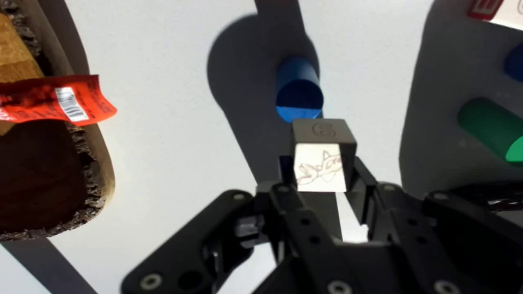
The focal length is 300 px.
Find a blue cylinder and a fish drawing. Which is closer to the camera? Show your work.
Blue cylinder: at (298, 91), depth ≈ 17.9 cm
Fish drawing: at (324, 170), depth ≈ 15.1 cm
Compare the depths: 15.1 < 17.9
Closer to the camera: fish drawing
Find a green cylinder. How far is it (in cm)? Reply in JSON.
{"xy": [485, 119], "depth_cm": 22.0}
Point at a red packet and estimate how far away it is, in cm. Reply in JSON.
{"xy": [64, 98], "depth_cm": 17.9}
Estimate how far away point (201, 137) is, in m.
0.265
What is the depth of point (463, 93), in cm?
23.8
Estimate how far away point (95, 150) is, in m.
0.213
